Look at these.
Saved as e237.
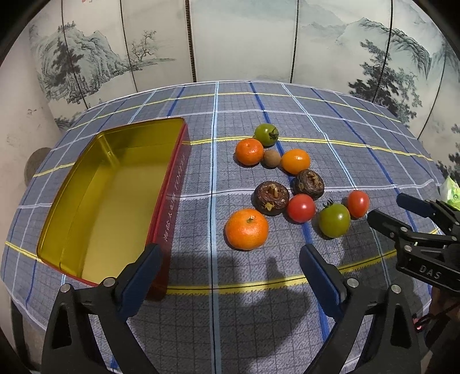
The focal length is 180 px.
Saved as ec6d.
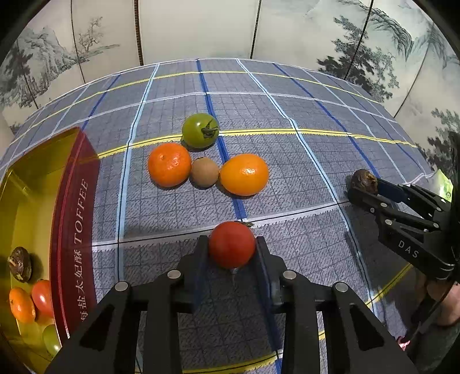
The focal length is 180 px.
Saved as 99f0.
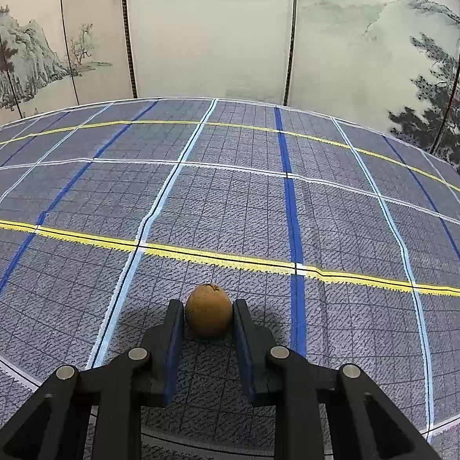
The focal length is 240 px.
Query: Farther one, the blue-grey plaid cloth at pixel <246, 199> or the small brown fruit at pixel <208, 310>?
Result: the blue-grey plaid cloth
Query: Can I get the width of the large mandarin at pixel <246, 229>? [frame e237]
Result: 4.1 centimeters
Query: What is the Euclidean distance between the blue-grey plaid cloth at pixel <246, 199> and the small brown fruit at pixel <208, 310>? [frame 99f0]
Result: 10.8 centimeters
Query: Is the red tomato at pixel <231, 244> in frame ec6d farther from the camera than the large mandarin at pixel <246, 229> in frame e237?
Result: no
